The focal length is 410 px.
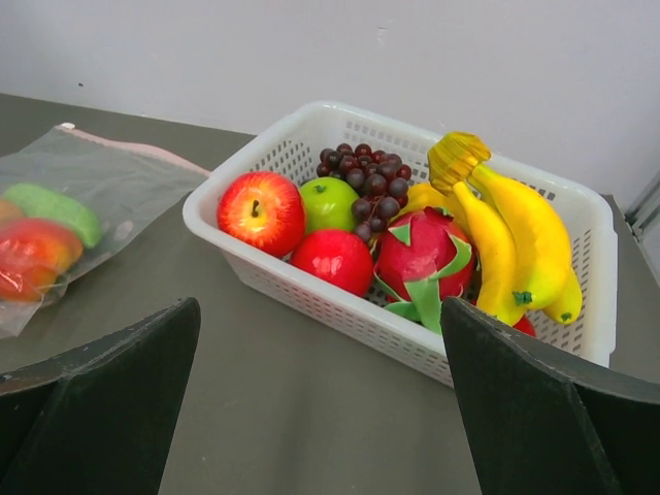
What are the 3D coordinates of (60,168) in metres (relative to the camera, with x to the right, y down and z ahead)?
(-0.332, -0.101, 0.492)

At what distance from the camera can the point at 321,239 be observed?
0.360 metres

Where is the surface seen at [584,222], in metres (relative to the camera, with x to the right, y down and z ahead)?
(0.254, -0.029, 0.399)

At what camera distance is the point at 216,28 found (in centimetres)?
51.5

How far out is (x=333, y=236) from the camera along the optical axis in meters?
0.361

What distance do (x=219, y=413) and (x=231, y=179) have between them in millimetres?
206

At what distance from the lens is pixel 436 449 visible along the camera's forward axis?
0.326 m

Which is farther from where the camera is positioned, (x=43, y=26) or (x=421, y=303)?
(x=43, y=26)

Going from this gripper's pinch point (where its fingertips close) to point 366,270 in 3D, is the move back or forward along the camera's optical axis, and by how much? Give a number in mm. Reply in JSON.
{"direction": "forward", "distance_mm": 213}

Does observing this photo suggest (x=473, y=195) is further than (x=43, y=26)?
No

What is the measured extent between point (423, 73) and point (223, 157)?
29.2cm

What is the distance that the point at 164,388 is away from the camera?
0.117 m

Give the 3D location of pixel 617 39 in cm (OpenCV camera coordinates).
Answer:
(32.4, -23.8, 45.0)

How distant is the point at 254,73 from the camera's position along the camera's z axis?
0.550 metres

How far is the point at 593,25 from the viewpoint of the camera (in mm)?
444

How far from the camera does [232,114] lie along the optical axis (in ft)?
1.971

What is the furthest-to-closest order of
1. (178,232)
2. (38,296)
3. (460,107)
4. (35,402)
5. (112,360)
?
(460,107) → (178,232) → (38,296) → (112,360) → (35,402)

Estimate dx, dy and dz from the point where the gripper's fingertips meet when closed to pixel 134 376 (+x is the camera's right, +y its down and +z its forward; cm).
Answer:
(-4.4, 1.1, -5.1)

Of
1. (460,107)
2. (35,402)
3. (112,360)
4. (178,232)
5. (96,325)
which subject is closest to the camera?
(35,402)

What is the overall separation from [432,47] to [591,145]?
0.258 m

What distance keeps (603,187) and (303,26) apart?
18.81 inches

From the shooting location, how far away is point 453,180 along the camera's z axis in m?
0.378

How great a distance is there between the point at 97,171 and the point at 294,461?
41.0cm

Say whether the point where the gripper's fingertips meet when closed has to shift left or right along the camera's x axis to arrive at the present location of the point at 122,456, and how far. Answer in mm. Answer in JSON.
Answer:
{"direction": "left", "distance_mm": 44}

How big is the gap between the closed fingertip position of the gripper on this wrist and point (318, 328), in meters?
0.251

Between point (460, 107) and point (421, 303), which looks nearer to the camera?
point (421, 303)

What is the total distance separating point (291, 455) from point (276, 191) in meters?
0.211
